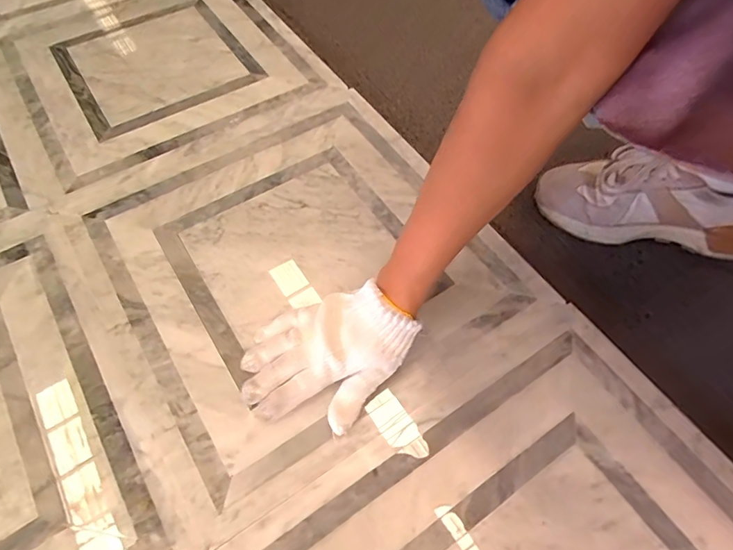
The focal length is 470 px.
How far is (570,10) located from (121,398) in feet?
1.476

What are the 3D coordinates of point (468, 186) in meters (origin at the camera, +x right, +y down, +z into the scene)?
(0.069, -0.060, 0.323)

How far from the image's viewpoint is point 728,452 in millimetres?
437

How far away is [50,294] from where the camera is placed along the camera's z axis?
1.559 ft

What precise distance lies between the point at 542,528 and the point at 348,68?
0.606 meters

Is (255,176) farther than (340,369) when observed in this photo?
Yes

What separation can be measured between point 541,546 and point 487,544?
0.141ft

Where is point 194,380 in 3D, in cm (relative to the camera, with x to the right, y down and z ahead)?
(-16.0, 9.7, 43.1)

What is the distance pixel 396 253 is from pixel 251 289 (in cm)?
17.4

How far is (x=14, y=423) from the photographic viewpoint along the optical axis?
409 mm

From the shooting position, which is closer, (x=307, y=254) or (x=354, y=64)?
(x=307, y=254)

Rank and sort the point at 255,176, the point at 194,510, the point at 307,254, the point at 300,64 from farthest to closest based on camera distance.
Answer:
the point at 300,64
the point at 255,176
the point at 307,254
the point at 194,510

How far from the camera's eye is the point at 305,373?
1.374 ft

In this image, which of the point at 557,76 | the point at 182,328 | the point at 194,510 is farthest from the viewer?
the point at 182,328

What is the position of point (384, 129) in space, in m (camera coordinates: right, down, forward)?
(0.022, -0.188, 0.613)

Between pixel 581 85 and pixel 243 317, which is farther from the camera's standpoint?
pixel 243 317

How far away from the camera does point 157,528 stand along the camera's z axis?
372mm

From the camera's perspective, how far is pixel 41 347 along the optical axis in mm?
442

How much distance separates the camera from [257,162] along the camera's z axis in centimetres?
57.6

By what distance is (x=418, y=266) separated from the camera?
14.84 inches

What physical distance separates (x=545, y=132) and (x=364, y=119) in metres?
0.360

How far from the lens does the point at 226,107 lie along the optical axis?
0.624m

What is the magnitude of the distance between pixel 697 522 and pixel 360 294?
328mm
